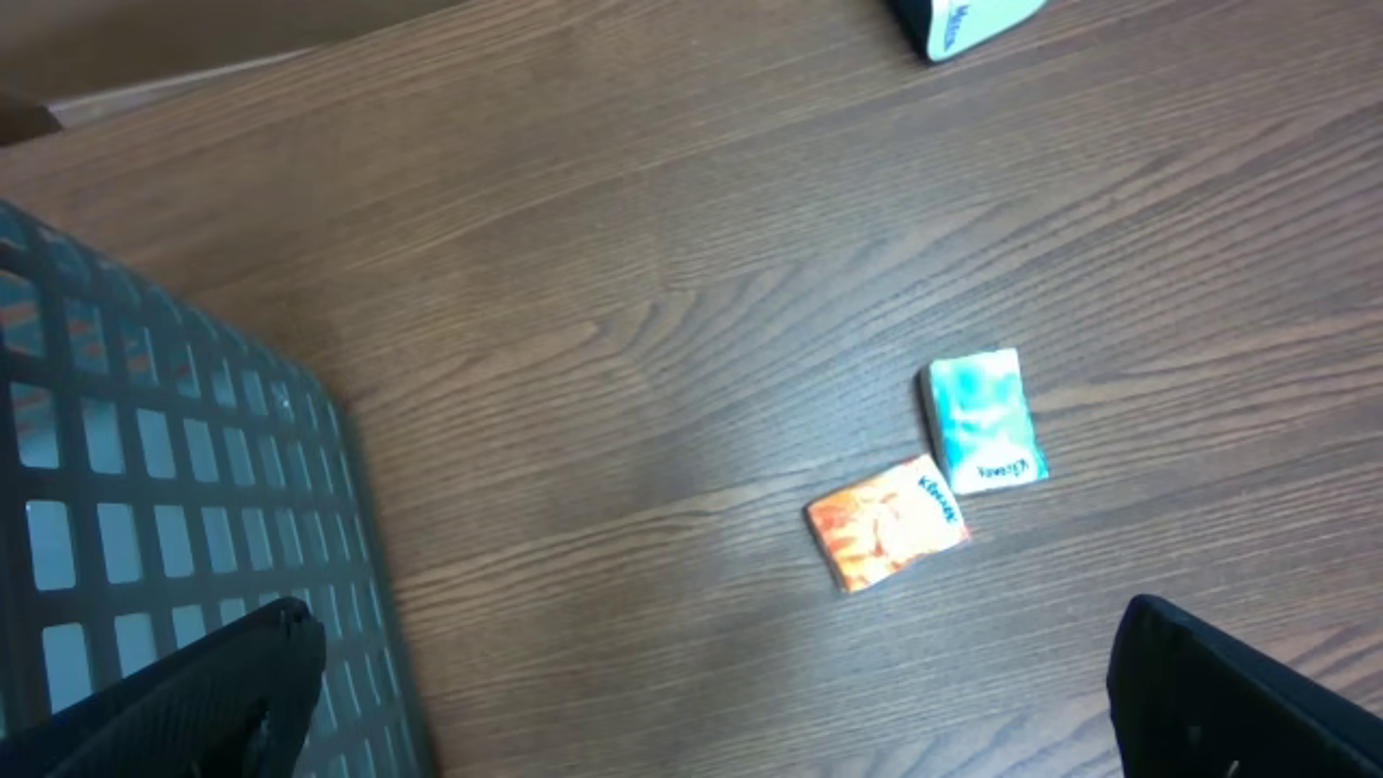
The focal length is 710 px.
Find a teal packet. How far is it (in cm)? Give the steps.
Location: (990, 457)
Edge pixels: (969, 358), (997, 487)
Size in the image = sqrt((997 - 969)^2 + (487 - 358)^2) = 132 px
Actual size: about 7.1 cm
Depth = focal length * actual size / size in the image = 710 * 7.1 / 132 = 38.2 cm
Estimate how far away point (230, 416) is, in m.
0.301
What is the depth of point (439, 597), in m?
0.421
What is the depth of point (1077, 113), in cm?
43.4
